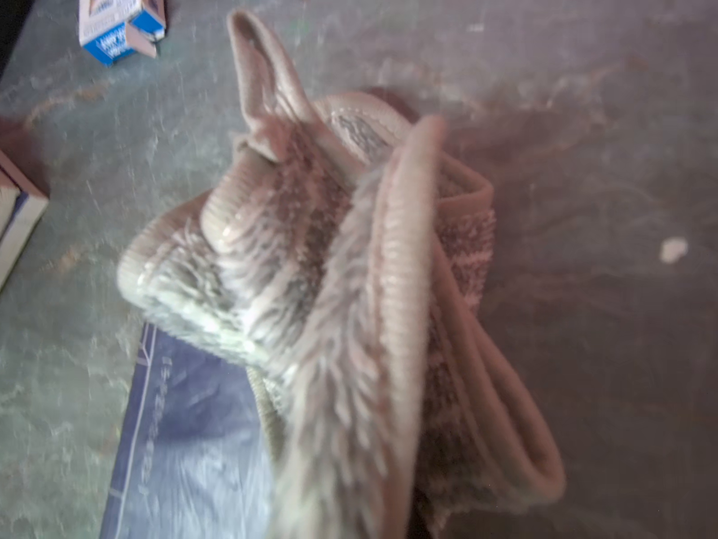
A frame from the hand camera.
> How far do you reckon the table at [629, 139] is from the point at [474, 34]? Use centimetres. Roughly is fine.
7 cm
> I'm wondering how far the point at [551, 94] is from the point at [458, 95]. Use centimetres. Roughly is fine.
3 cm
> Q: distance between the point at [678, 373] and the point at [23, 259]? Use centimetres. Roughly is fine.
32 cm
